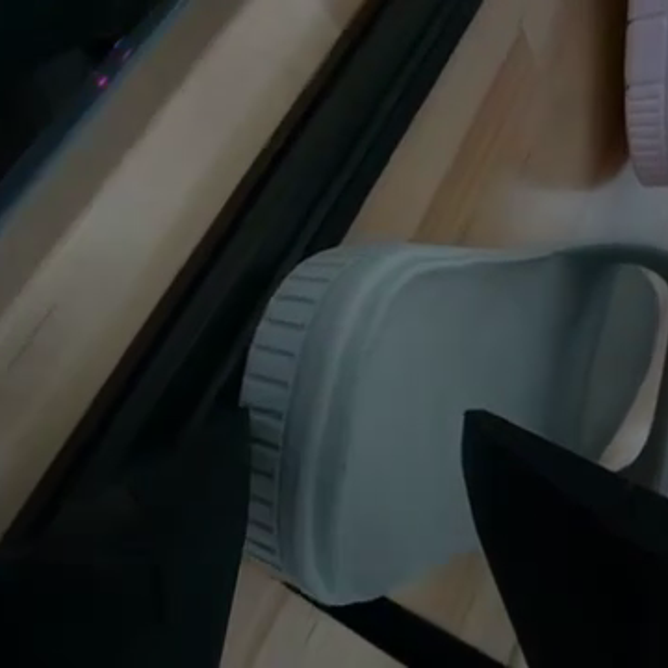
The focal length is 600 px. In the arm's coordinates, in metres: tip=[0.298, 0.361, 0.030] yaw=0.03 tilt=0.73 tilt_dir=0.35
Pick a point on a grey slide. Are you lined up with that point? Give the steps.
Grey slide: at (414, 334)
Where the gripper would land if lowered vertically: (345, 439)
Gap right in the image ~ 0.024 m
Gap up in the image ~ 0.017 m
Image right, in the arm's axes = (cos(yaw), sin(yaw)) = (cos(0.03), sin(0.03)) = (1.000, 0.030)
Image up, in the arm's axes = (-sin(yaw), cos(yaw)) = (-0.030, 1.000)
Move = gap right * image right + gap up * image up = 0.024 * (1.000, 0.030) + 0.017 * (-0.030, 1.000) = (0.023, 0.018) m
Goal = tip + move = (0.298, 0.361) + (0.023, 0.018) = (0.321, 0.379) m
Length of the move = sqrt(0.023**2 + 0.018**2) = 0.029 m
Lined up (within 0.02 m)? 0.029 >= 0.02, so no
